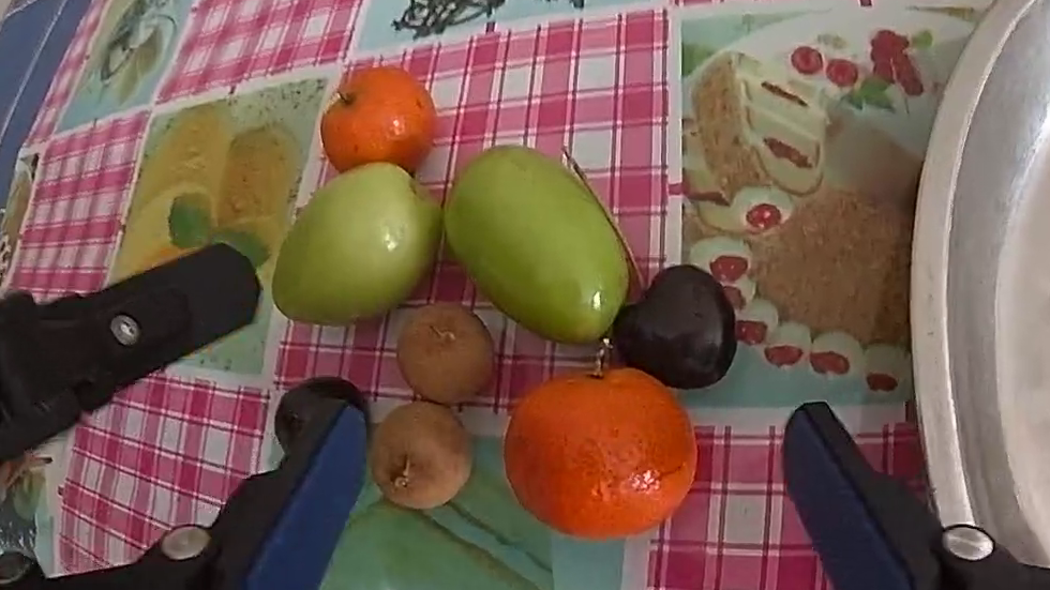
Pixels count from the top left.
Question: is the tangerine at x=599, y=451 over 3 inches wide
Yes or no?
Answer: No

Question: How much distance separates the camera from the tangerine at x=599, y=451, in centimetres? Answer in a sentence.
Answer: The z-distance from the camera to the tangerine at x=599, y=451 is 12.3 centimetres.

